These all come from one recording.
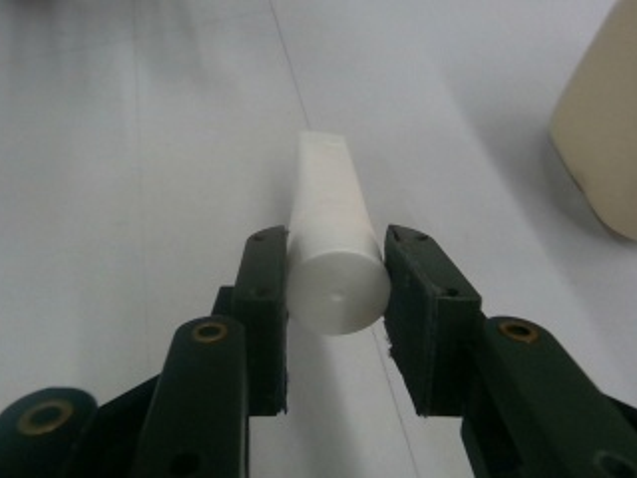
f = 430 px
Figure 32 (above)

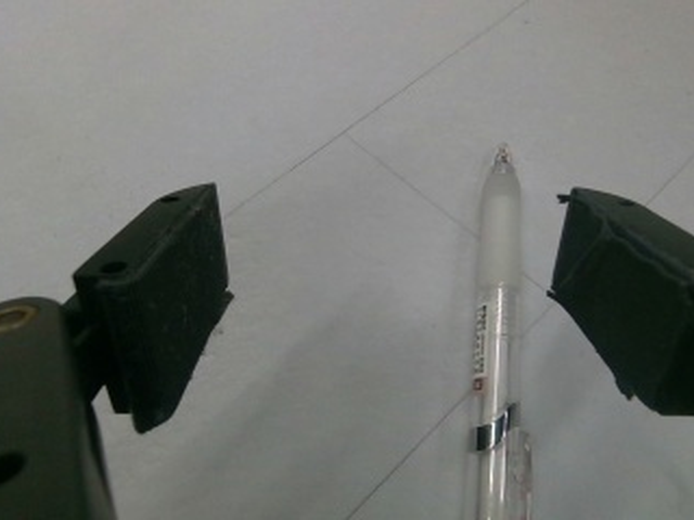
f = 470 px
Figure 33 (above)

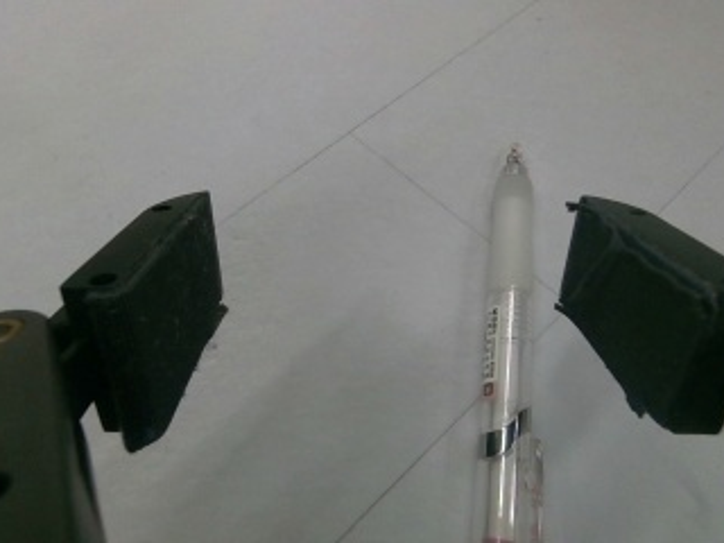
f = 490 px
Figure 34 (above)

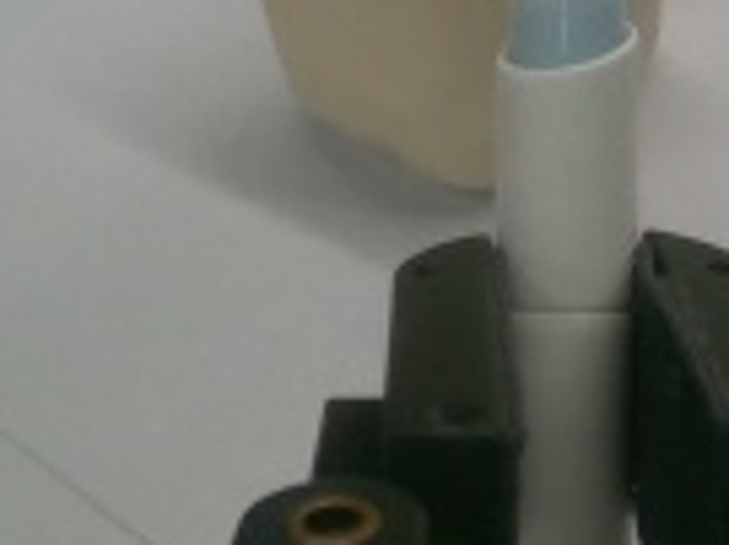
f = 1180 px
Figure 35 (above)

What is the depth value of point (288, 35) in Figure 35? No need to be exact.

The depth is 29 centimetres.

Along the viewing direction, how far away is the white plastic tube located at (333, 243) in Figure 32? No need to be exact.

9 centimetres or so.

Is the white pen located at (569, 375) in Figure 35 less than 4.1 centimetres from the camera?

No

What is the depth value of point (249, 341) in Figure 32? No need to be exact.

Depth: 7 centimetres.

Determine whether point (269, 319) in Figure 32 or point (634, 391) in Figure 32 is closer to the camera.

Point (269, 319) in Figure 32 is the nearer one.

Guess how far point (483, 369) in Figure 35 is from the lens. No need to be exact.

Somewhere near 8 centimetres.

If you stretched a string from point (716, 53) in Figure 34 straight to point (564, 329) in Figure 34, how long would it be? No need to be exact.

About 13 centimetres, straight-line.

